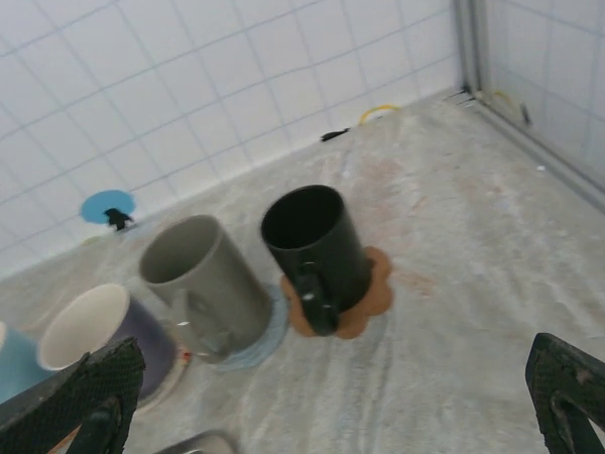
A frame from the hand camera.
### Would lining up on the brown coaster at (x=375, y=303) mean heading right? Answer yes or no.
yes

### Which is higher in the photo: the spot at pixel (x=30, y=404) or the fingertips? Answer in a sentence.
In the photo, the fingertips appear higher than the spot at pixel (x=30, y=404).

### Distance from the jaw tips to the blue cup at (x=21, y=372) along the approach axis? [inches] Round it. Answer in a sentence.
The forward offset of the blue cup at (x=21, y=372) from the gripper's fingertips along the approach axis is 7 in.

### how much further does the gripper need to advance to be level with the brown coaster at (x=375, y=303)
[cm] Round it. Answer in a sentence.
Along the tool axis, the brown coaster at (x=375, y=303) sits beyond the tool tip by 23 cm.

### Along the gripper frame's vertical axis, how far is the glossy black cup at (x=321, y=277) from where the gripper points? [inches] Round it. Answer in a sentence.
The up/down move of the end effector in its own frame that lines it up with the glossy black cup at (x=321, y=277) is 5 in down.

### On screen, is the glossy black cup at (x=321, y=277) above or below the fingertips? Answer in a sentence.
In the photo, the glossy black cup at (x=321, y=277) is above the fingertips.

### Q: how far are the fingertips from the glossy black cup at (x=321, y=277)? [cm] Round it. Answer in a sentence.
Measured from the fingertips, the glossy black cup at (x=321, y=277) is 24 cm away.

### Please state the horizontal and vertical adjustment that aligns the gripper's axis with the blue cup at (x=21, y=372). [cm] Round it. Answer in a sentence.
The alignment correction needed for the blue cup at (x=21, y=372) in the gripper's frame is 28 cm to the left and 21 cm down.

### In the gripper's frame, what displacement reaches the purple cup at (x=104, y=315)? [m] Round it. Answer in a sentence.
Measured from the fingertips in the end effector's frame, the purple cup at (x=104, y=315) lies 0.22 m to the left, 0.19 m down and 0.23 m forward.

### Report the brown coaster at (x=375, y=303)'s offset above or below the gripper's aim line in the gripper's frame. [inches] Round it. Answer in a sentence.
In the gripper's frame, the vertical correction needed to align with the brown coaster at (x=375, y=303) is 7 in down.

